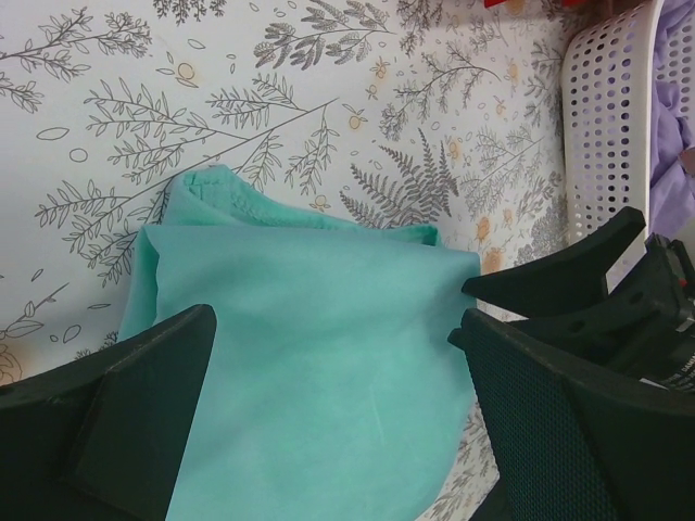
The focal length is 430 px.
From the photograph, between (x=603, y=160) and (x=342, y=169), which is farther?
(x=603, y=160)

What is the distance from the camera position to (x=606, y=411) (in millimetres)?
68

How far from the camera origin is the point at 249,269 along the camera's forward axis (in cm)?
18.9

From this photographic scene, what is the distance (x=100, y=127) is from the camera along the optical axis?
6.94 inches

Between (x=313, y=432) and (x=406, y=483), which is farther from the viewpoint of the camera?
(x=406, y=483)

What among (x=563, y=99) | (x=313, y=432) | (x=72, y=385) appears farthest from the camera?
(x=563, y=99)

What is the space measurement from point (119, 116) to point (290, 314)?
116 mm

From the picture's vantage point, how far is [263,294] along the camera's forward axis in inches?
7.73

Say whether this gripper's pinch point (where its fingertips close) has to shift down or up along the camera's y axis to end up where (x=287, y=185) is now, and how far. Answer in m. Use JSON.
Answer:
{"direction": "up", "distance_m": 0.063}

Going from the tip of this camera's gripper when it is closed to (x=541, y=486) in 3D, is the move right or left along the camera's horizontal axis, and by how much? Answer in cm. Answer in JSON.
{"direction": "right", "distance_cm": 4.4}

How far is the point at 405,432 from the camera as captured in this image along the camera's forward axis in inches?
11.22

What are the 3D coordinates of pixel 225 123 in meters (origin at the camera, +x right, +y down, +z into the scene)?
(-0.057, -0.071, 0.212)

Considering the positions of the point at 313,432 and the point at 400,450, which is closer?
the point at 313,432

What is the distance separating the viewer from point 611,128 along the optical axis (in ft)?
1.348

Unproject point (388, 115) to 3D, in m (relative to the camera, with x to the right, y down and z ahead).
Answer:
(0.033, -0.100, 0.286)

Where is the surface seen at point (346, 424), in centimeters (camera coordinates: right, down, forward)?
(0.5, 9.5, 25.3)

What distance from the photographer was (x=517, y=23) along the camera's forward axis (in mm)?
379

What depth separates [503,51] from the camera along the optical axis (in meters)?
0.369

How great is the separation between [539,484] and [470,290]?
0.231 m

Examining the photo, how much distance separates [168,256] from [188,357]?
0.059 meters

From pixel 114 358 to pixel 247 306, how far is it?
0.099 m

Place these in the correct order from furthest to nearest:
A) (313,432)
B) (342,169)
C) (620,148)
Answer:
(620,148)
(342,169)
(313,432)

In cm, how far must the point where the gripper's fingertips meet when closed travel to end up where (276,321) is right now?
6.3

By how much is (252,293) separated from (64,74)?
0.115 meters

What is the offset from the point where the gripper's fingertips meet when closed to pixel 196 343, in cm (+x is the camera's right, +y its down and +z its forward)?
(-4.3, 0.6, -1.8)

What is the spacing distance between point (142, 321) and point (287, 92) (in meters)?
0.141

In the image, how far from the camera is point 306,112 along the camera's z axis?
24.3cm
